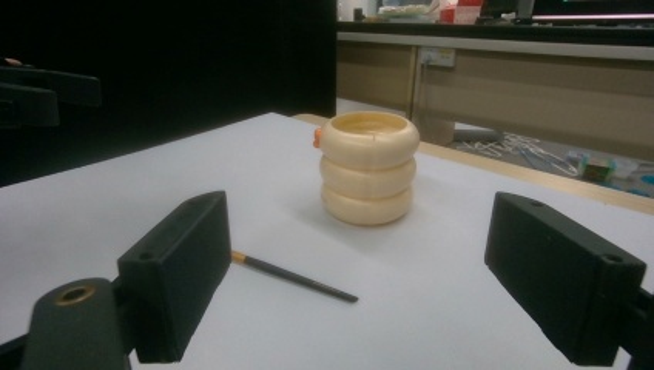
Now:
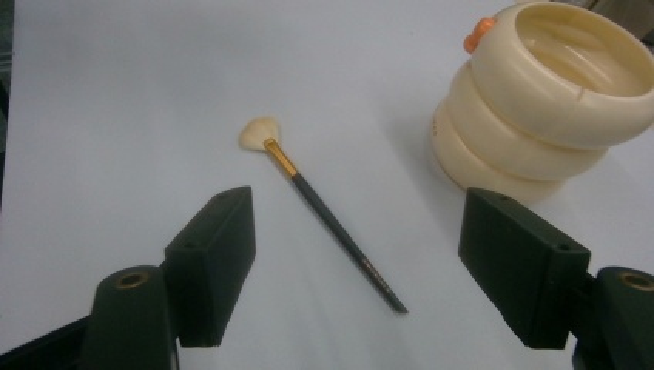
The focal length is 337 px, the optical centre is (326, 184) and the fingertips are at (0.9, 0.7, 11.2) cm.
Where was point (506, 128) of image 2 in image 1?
[355, 172]
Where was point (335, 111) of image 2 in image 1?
[256, 218]
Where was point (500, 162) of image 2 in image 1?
[365, 194]
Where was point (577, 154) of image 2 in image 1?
[399, 169]
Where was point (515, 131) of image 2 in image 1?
[360, 171]
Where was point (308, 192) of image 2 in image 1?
[257, 263]
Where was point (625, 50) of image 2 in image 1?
[392, 120]
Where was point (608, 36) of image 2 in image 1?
[382, 118]
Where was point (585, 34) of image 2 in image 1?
[373, 122]
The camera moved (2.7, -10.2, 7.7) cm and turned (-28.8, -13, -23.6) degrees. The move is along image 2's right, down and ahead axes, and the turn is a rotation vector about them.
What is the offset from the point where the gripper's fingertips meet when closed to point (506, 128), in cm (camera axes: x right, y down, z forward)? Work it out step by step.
In image 1: (355, 172)
Lens distortion: small
Corrected for the turn = (355, 172) rotated by (28.8, 13, 23.6) degrees = (488, 17)
Shift in y = 17 - 128 = -111 px
Pixels from centre = 17 - 184 = -167 px
Depth = (focal length * move down - pixels from centre * move ahead) / shift = (337 * (-10.2) - (-167) * 7.7) / (-111) = (-3437.4 - (-1285.9)) / (-111) = -2151.5 / (-111) = 19.4 cm
Right of the camera ≈ 10.5 cm
Down from the camera ≈ -3.3 cm
From the fingertips = (right, down, depth) - fingertips = (10.5, -3.3, 19.4) - (0.9, 0.7, 11.2) = (9.6, -4.0, 8.2) cm
Between the fingers? no
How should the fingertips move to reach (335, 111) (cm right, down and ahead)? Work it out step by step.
In image 1: (256, 218)
Lens distortion: small
Corrected for the turn = (256, 218) rotated by (28.8, 13, 23.6) degrees = (359, 28)
Shift in y = 28 - 111 = -83 px
Pixels from centre = 28 - 184 = -156 px
Depth = (focal length * move down - pixels from centre * move ahead) / shift = (337 * (-10.2) - (-156) * 7.7) / (-83) = (-3437.4 - (-1201.2)) / (-83) = -2236.2 / (-83) = 26.9 cm
Right of the camera = (x - centre x) * depth / focal length = (335 - 326) * 26.9 / 337 = 0.7 cm
Down from the camera = (y - centre y) * depth / focal length = (111 - 184) * 26.9 / 337 = -5.8 cm
From the fingertips = (right, down, depth) - fingertips = (0.7, -5.8, 26.9) - (0.9, 0.7, 11.2) = (-0.2, -6.5, 15.7) cm
Between the fingers? no
